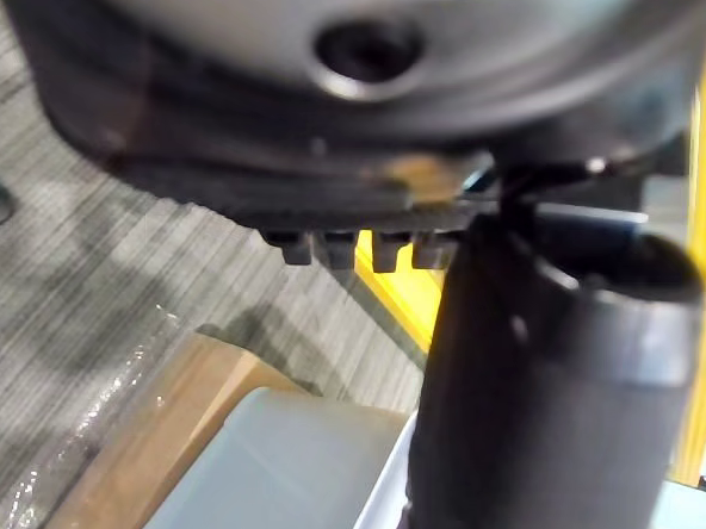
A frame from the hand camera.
which one is more distant the point at <298, 124> or the point at <246, 307>
The point at <246, 307>.
Can you see whether the point at <20, 349> or the point at <351, 311> is farther from the camera?
The point at <351, 311>.
Can you tell how far the point at <105, 353> is from the camera?
62.9 cm.
Work out whether the point at <105, 176> or the point at <247, 466> is the more distant one.
The point at <105, 176>.
